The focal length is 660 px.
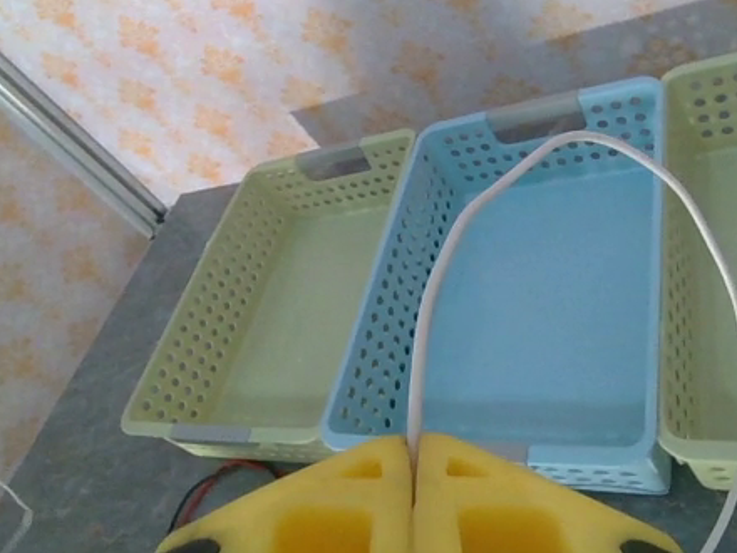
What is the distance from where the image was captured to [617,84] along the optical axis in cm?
47.5

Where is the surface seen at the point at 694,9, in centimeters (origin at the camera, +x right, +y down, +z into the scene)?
(26.2, -21.5, 49.1)

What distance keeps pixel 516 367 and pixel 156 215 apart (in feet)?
2.145

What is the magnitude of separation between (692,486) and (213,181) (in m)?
0.692

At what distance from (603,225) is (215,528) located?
48.7 cm

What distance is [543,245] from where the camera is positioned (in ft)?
1.737

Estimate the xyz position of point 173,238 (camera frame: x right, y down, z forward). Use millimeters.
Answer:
(-250, -50, 862)

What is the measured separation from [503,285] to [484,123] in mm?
137

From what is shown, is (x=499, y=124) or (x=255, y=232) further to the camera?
(x=255, y=232)

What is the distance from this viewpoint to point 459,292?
548 mm

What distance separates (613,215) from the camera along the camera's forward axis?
0.508 meters

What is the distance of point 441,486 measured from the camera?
0.076 m

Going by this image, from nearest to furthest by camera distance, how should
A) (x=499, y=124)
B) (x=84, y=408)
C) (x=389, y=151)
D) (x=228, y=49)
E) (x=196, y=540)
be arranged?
(x=196, y=540) → (x=499, y=124) → (x=389, y=151) → (x=228, y=49) → (x=84, y=408)

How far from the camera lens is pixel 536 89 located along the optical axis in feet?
1.981

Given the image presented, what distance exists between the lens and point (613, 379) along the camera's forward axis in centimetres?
43.2

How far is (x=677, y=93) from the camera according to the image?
0.460 metres

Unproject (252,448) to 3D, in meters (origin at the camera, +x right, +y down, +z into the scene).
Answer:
(-0.081, 0.120, 0.479)

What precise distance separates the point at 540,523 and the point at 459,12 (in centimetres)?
55.7

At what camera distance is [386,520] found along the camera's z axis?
0.233 feet

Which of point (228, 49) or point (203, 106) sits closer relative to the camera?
point (228, 49)

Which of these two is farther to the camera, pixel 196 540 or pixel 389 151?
pixel 389 151

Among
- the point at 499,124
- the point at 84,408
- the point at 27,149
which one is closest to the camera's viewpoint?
the point at 499,124

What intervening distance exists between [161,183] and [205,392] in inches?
16.15
